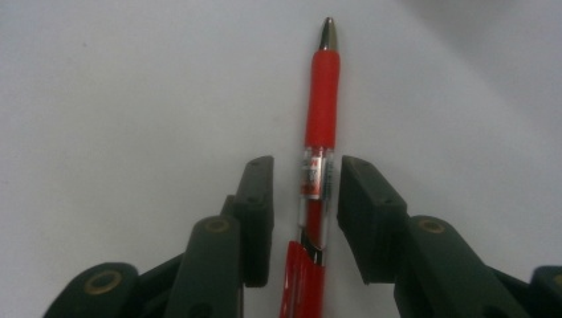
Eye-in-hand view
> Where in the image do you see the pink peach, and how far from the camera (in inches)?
not in the image
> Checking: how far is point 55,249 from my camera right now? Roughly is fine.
5 inches
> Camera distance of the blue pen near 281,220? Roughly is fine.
no blue pen in view
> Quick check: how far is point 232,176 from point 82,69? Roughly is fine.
3 inches
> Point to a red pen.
316,159
